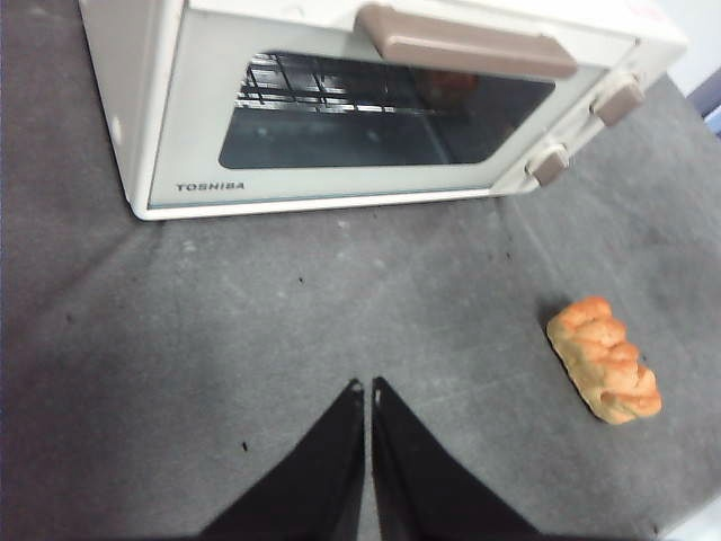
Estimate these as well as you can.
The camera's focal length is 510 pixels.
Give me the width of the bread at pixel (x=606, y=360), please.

6 centimetres.

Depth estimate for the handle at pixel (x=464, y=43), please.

24 centimetres.

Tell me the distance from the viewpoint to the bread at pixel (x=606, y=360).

41 centimetres.

